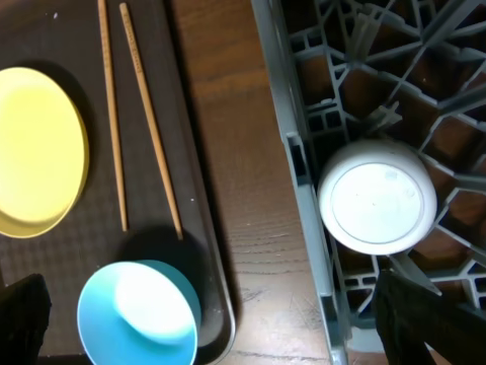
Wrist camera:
How far must the jaws travel forward to reach the level of the light blue bowl at (118, 341)?
(A) 4.1in
(B) 2.7in
(C) 1.7in
(D) 6.4in
D
I need to point straight at the light blue bowl at (118, 341). How much left/right, how much up/down?
(A) 3.5in to the right / 8.5in up
(B) 3.5in to the right / 8.5in down
(C) 3.5in to the left / 8.5in down
(D) 3.5in to the left / 8.5in up
C
Forward gap along the gripper's pointing direction between gripper tips and the pale yellow plate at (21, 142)?
(A) 17.2in
(B) 11.2in
B
From the fingertips, how far forward (along the gripper axis) is the white bowl at (377, 198)?
(A) 1.5in
(B) 3.2in
B
In which direction and by how much should the end effector translate sideways to align with the pale yellow plate?
(A) 8.3in to the left
(B) 8.3in to the right
A
Is the white bowl at (377, 198) to the gripper's left or to its right?
(A) right
(B) left
A
